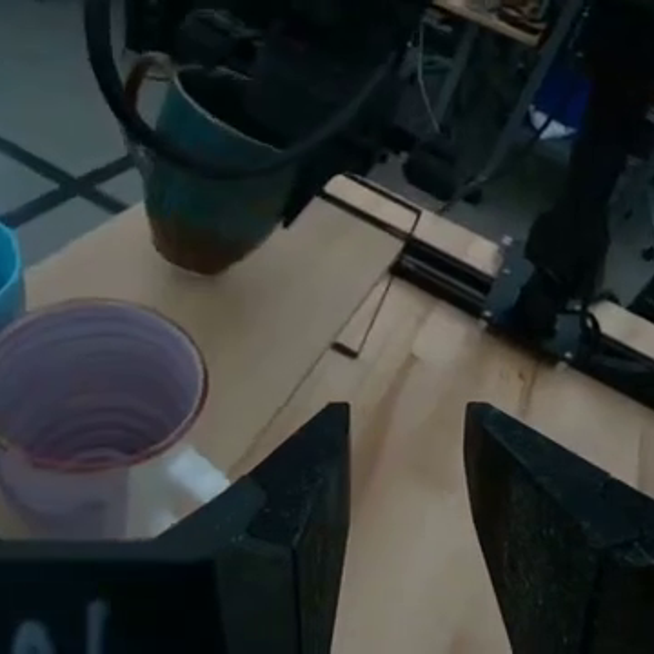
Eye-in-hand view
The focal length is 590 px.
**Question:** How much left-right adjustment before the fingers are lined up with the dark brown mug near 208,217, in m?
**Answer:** 0.107 m left.

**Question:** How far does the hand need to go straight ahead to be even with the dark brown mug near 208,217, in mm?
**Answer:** 268 mm.

